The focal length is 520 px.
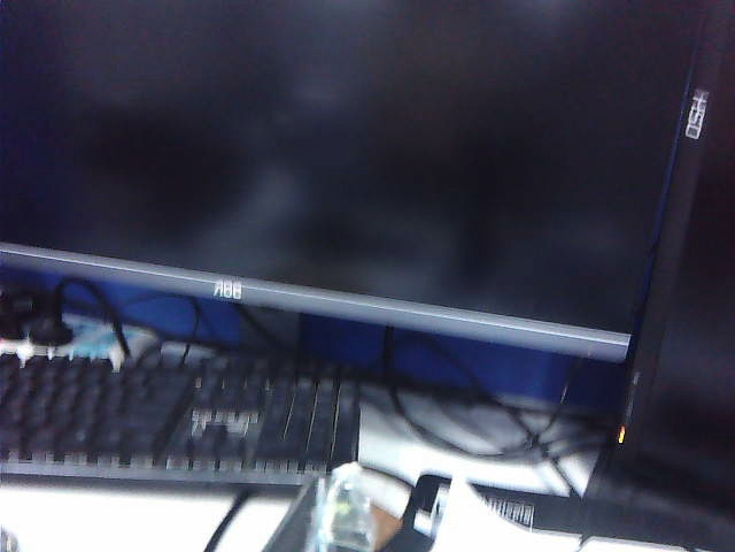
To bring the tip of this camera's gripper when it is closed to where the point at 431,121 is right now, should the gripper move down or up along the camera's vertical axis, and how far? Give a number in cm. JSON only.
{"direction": "up", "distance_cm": 14.2}

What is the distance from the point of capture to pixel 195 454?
0.380m

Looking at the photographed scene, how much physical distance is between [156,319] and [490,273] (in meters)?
0.407

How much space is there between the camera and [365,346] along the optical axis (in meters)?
0.572

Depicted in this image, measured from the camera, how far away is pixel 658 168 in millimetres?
346

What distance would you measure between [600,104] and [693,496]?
0.305 m

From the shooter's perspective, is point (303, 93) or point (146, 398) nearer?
point (303, 93)

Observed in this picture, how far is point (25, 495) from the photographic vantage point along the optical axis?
0.374 m

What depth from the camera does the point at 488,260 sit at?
0.382 m

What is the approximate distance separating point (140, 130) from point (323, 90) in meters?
0.148

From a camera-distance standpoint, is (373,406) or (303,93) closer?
(303,93)

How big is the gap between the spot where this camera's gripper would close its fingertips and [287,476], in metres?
0.306

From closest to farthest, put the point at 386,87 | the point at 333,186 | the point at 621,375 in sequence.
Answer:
the point at 386,87 < the point at 333,186 < the point at 621,375

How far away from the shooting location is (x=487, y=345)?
54.8 cm

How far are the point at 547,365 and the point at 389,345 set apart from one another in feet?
0.539

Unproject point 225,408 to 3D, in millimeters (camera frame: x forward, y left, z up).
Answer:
(430, 122, -111)

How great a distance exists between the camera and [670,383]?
381mm

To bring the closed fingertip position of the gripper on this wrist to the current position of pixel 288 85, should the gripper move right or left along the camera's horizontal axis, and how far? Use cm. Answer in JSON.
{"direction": "left", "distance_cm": 5.1}

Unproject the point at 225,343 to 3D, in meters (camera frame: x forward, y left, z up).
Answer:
(0.595, 0.169, -0.079)

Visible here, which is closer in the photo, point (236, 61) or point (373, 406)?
point (236, 61)

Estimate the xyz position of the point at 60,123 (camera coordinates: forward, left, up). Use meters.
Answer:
(0.414, 0.248, 0.119)

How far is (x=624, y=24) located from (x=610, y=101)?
0.046 meters

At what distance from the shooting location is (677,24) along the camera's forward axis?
31.8 cm

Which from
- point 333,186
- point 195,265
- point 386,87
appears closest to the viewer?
point 386,87

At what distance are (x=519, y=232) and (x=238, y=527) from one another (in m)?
0.285

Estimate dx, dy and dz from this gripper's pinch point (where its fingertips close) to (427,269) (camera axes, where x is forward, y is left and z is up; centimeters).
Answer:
(29.5, -4.9, 4.1)

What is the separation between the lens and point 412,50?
34.8cm
